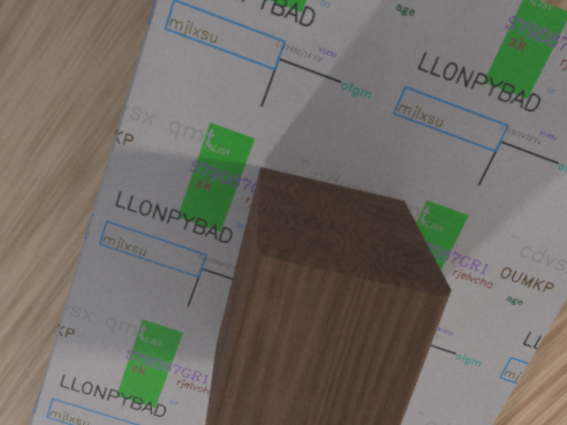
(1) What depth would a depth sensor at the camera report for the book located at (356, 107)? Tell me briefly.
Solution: Somewhere near 21.5 cm.
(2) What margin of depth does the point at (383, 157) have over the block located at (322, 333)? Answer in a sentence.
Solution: My estimate is 5.4 cm.
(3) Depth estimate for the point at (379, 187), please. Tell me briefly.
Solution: 22.4 cm.
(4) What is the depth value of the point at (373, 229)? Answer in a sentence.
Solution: The camera is 19.1 cm from the point at (373, 229).
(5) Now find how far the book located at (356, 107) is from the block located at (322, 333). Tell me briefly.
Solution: approx 7.7 cm
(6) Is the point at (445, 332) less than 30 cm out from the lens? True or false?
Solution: True
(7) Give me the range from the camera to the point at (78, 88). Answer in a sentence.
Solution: The camera is 23.9 cm from the point at (78, 88).
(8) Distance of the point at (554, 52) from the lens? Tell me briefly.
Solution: 21.1 cm.
